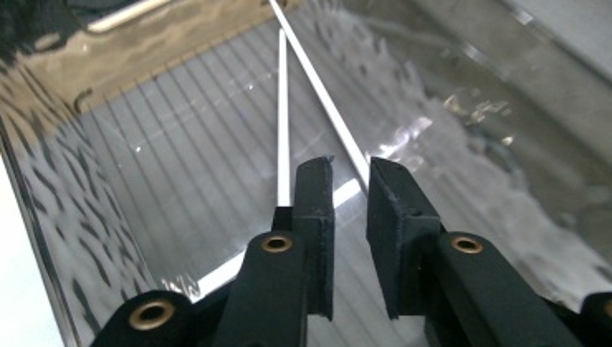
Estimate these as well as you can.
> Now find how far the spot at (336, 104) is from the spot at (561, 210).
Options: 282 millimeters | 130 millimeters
130 millimeters
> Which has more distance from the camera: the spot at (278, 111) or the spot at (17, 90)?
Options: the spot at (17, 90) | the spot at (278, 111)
the spot at (278, 111)
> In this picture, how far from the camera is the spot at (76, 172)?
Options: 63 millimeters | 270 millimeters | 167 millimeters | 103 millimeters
167 millimeters
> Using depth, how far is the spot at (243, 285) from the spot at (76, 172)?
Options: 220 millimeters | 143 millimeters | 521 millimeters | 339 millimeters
143 millimeters
